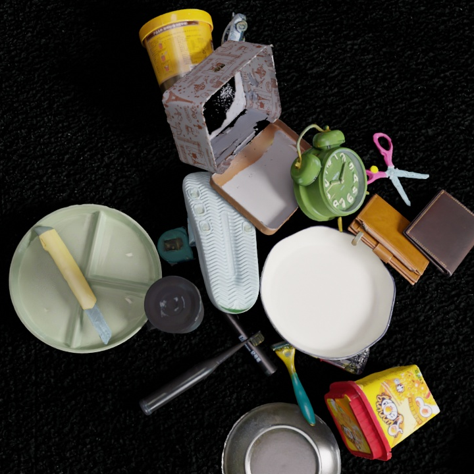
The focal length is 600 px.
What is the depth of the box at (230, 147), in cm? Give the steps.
Edge pixels: (220, 45), (273, 234)
True span across the view ≈ 30.0 cm
Span in pixels = √((273 − 220)² + (234 − 45)²) = 196 px
Depth = focal length × true span / span in pixels = 600 × 30.0 / 196 = 91.8 cm
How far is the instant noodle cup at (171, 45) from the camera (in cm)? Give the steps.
Edge pixels: (143, 46), (211, 18)
True span across the view ≈ 11.8 cm
Span in pixels = √((211 − 143)² + (46 − 18)²) = 74 px
Depth = focal length × true span / span in pixels = 600 × 11.8 / 74 = 95.7 cm
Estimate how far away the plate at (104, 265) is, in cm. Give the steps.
Edge pixels: (8, 277), (161, 277)
True span across the view ≈ 23.5 cm
Span in pixels = 161 − 8 = 153 px
Depth = focal length × true span / span in pixels = 600 × 23.5 / 153 = 92.2 cm
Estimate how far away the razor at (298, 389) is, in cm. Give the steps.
Edge pixels: (277, 342), (315, 424)
True span across the view ≈ 13.6 cm
Span in pixels = √((315 − 277)² + (424 − 342)²) = 90 px
Depth = focal length × true span / span in pixels = 600 × 13.6 / 90 = 90.7 cm
